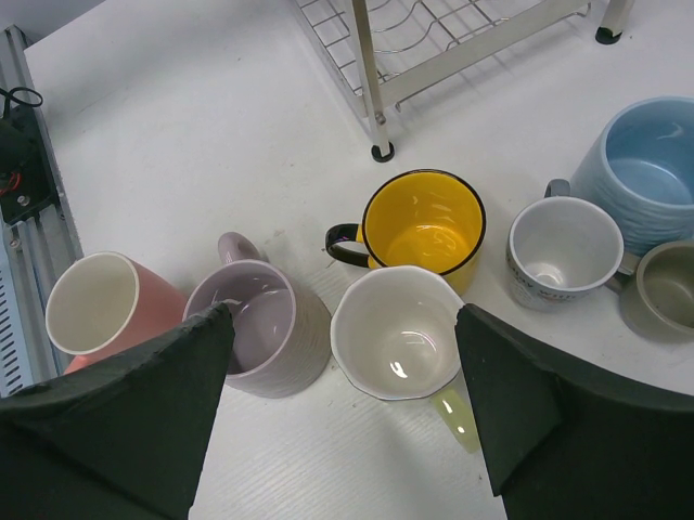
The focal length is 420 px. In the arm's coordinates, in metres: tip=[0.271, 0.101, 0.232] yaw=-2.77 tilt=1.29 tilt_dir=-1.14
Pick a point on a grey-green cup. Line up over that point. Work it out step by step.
Grey-green cup: at (654, 284)
Going straight down, the gripper lands at: (404, 385)
Gap right in the image ≈ 0.196 m
Gap up in the image ≈ 0.068 m
Image right, in the arm's axes = (cos(yaw), sin(yaw)) = (cos(-2.77), sin(-2.77)) = (-0.932, -0.363)
Image up, in the arm's axes = (-sin(yaw), cos(yaw)) = (0.363, -0.932)
Move = gap right * image right + gap up * image up = 0.196 * (-0.932, -0.363) + 0.068 * (0.363, -0.932) = (-0.158, -0.135) m
Goal = tip + move = (0.271, 0.101) + (-0.158, -0.135) = (0.113, -0.034) m
Distance to move = sqrt((-0.158)^2 + (-0.135)^2) = 0.208 m
Lined up already (within 0.02 m)? 0.208 >= 0.02, so no
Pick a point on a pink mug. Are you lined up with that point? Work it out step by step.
Pink mug: at (110, 303)
Going straight down, the gripper lands at: (404, 385)
Gap right in the image ≈ -0.248 m
Gap up in the image ≈ 0.068 m
Image right, in the arm's axes = (cos(yaw), sin(yaw)) = (cos(-2.77), sin(-2.77)) = (-0.932, -0.363)
Image up, in the arm's axes = (-sin(yaw), cos(yaw)) = (0.363, -0.932)
Move = gap right * image right + gap up * image up = -0.248 * (-0.932, -0.363) + 0.068 * (0.363, -0.932) = (0.256, 0.027) m
Goal = tip + move = (0.271, 0.101) + (0.256, 0.027) = (0.527, 0.128) m
Distance to move = sqrt(0.256^2 + 0.027^2) = 0.257 m
Lined up (within 0.02 m)? 0.257 >= 0.02, so no
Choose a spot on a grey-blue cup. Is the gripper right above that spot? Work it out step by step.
Grey-blue cup: at (634, 173)
Going straight down, the gripper lands at: (404, 385)
Gap right in the image ≈ 0.205 m
Gap up in the image ≈ 0.165 m
Image right, in the arm's axes = (cos(yaw), sin(yaw)) = (cos(-2.77), sin(-2.77)) = (-0.932, -0.363)
Image up, in the arm's axes = (-sin(yaw), cos(yaw)) = (0.363, -0.932)
Move = gap right * image right + gap up * image up = 0.205 * (-0.932, -0.363) + 0.165 * (0.363, -0.932) = (-0.131, -0.228) m
Goal = tip + move = (0.271, 0.101) + (-0.131, -0.228) = (0.140, -0.127) m
Distance to move = sqrt((-0.131)^2 + (-0.228)^2) = 0.263 m
Lined up (within 0.02 m)? 0.263 >= 0.02, so no
